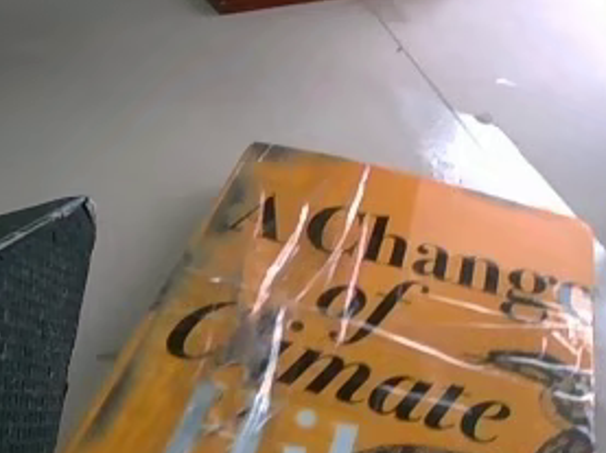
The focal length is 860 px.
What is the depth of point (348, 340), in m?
0.255
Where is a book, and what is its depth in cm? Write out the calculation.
Location: (331, 449)
Endpoints: (99, 398), (591, 398)
Size in pixels = 591 - 99 = 492 px
Physical size ≈ 13.8 cm
Depth = focal length · physical size / size in pixels = 860 · 13.8 / 492 = 24.1 cm
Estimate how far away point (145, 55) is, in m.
0.426
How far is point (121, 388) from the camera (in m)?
0.236
